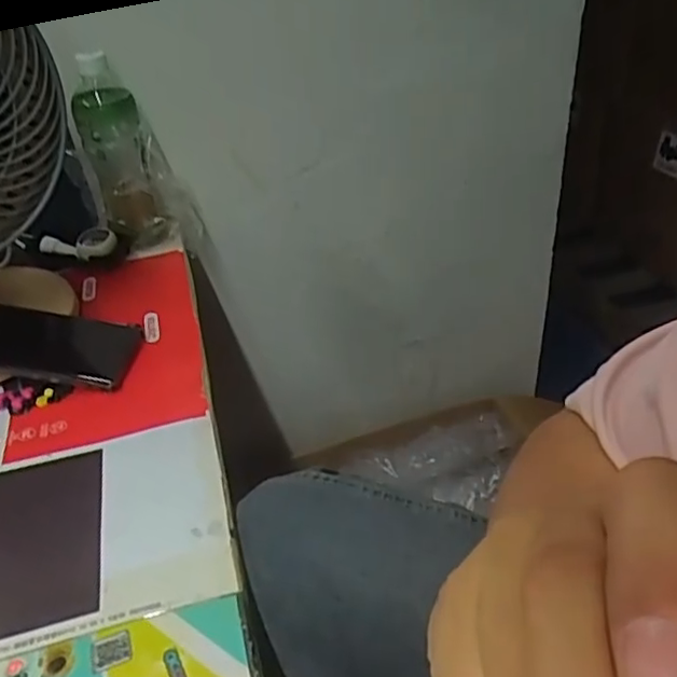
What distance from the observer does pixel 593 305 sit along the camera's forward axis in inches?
58.76

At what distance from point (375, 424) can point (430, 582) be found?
2.526 ft

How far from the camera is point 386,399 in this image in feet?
3.726

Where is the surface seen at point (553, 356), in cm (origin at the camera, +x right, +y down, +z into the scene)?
(41.1, 3.4, 125.7)

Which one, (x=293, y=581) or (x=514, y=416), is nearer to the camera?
(x=293, y=581)

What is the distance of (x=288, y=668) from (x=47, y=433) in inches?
10.33

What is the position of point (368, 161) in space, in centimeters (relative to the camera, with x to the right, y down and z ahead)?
(2.7, -16.3, 60.3)

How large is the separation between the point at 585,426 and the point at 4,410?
1.480 feet

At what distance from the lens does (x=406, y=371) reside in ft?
3.562

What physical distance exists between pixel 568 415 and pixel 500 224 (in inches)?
21.92

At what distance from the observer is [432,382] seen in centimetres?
112.1

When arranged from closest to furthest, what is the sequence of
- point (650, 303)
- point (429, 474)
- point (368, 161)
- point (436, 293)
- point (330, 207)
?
point (368, 161) → point (330, 207) → point (436, 293) → point (429, 474) → point (650, 303)

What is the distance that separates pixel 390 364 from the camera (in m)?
1.065

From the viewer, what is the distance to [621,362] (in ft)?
1.140

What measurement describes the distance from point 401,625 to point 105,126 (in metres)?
0.534

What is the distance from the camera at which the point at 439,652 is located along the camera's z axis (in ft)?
0.542

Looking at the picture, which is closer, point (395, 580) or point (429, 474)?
point (395, 580)

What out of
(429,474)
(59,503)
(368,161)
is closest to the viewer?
(59,503)

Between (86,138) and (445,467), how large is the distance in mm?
727

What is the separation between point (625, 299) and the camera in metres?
1.563

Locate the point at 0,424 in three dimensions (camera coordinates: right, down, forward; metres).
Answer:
(-0.274, 0.070, 0.534)

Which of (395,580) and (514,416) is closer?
(395,580)

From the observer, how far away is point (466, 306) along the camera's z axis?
0.984m
